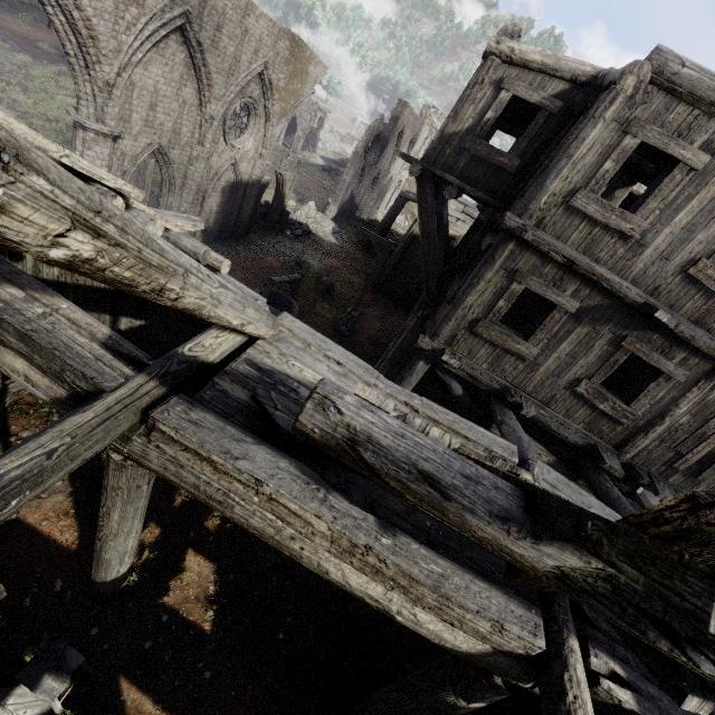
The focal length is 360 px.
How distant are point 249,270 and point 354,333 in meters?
5.97

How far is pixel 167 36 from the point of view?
10758mm

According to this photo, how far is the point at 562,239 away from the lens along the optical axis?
6.50 m

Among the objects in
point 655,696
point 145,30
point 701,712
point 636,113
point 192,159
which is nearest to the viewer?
point 701,712

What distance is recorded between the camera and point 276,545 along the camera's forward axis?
11.9ft

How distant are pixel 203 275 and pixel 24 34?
5272 cm

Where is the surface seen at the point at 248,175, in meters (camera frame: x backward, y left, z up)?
(-17.50, 5.33, 8.89)

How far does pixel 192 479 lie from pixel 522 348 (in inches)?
253

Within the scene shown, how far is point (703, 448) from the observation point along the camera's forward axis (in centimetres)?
710

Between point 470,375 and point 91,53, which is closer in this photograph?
point 470,375

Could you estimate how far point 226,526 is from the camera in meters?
7.95

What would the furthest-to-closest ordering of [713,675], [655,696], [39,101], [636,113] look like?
[39,101] > [636,113] > [655,696] > [713,675]

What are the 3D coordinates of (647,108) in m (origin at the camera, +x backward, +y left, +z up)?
(-5.59, -4.54, 3.89)

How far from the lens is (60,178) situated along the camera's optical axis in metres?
1.46

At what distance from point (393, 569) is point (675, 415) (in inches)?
277

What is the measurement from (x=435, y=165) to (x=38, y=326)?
829 centimetres

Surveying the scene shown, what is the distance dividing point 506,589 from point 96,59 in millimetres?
14382

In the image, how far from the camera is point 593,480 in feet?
23.4

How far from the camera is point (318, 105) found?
4188cm

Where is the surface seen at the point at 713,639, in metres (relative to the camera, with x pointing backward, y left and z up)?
(-1.10, -1.10, -0.87)

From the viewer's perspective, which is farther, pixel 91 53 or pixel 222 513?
pixel 91 53

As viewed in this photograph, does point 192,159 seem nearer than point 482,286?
No

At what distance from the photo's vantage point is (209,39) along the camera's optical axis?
11.7 m
